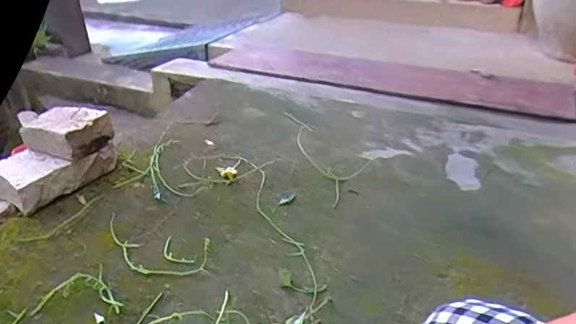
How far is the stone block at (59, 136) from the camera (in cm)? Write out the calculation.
Opposite edges: (22, 139), (112, 126)
Real size ≈ 32.5 cm
Apparent size = √((112 − 22)² + (139 − 126)²) = 91 px
Focal length ≈ 460 px
Depth = focal length × real size ÷ apparent size = 460 × 32.5 ÷ 91 = 164.3 cm
